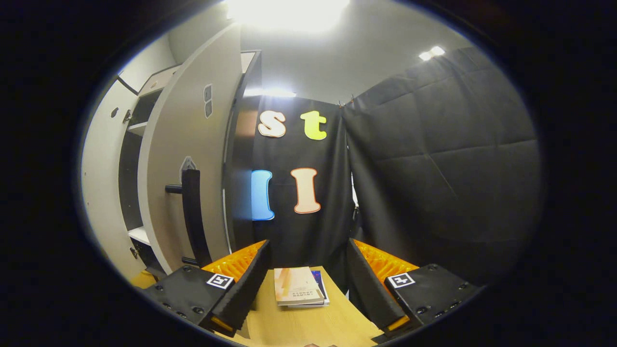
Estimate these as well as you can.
[request] Camera distance of pixel x=288, y=133?
[reply] Pixel x=288, y=133 appears at a camera distance of 95.2 cm.
[request] does pixel x=316, y=100 sit further than 64 cm away from the lens
Reply YES or NO.
[reply] YES
[request] Depth reading at pixel x=336, y=152?
[reply] Along the camera's viewing axis, pixel x=336, y=152 is 104.4 cm out.
[request] Please compute the straight-line distance between pixel x=316, y=100 and pixel x=301, y=144.
[reply] A straight line from pixel x=316, y=100 to pixel x=301, y=144 would be 49.5 cm long.
[request] Which is at less depth: pixel x=301, y=144 or pixel x=211, y=149?
[reply] For pixel x=301, y=144 versus pixel x=211, y=149, closer to the camera is pixel x=211, y=149.
[request] Give me the range from the camera to pixel x=319, y=152.
[reply] The camera sees pixel x=319, y=152 at a depth of 101.3 cm.
[request] need distance pixel x=288, y=133 to pixel x=311, y=271
[reply] The distance from pixel x=288, y=133 to pixel x=311, y=271 is 92.6 cm.
[request] is the camera less than 46 cm away from pixel x=311, y=271
Reply YES or NO.
[reply] NO
